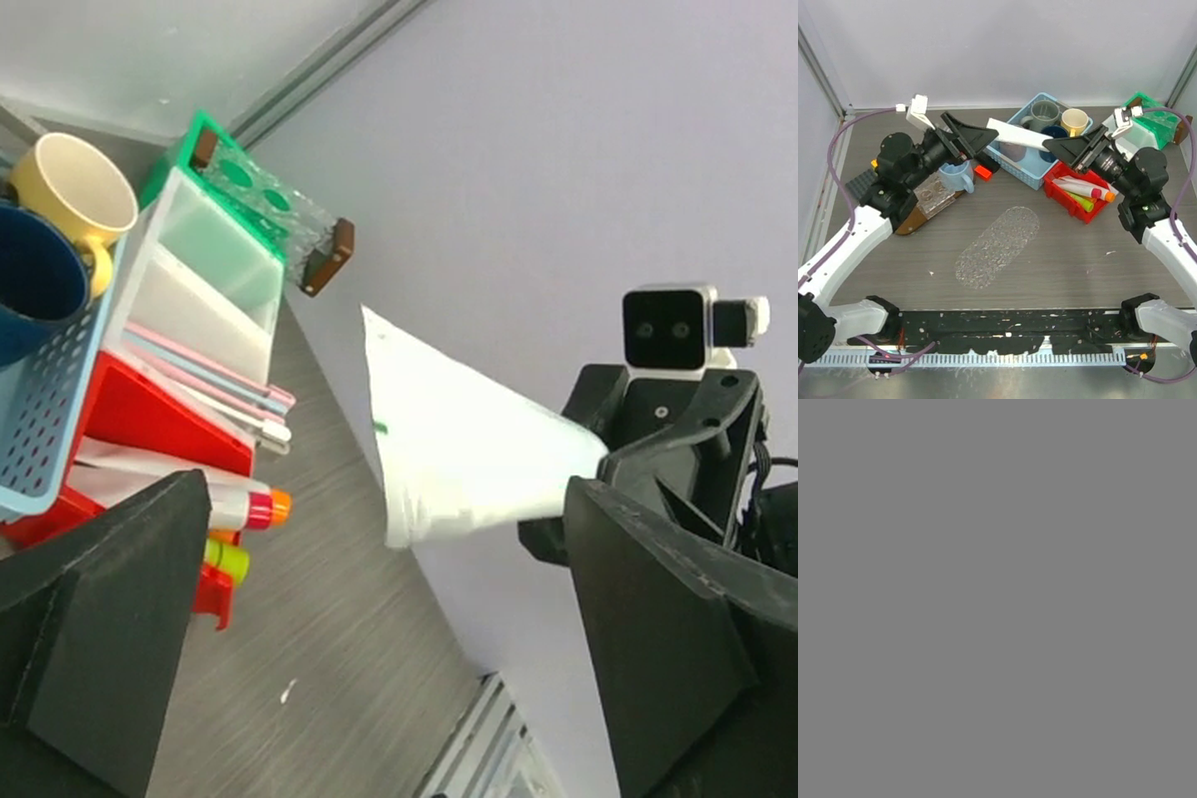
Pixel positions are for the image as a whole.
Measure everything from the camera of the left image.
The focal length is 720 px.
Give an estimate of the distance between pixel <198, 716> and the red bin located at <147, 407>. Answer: It comes to 22.2 cm.
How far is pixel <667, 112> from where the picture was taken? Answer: Depth: 70.5 cm.
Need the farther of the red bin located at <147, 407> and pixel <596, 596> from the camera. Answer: My answer is the red bin located at <147, 407>.
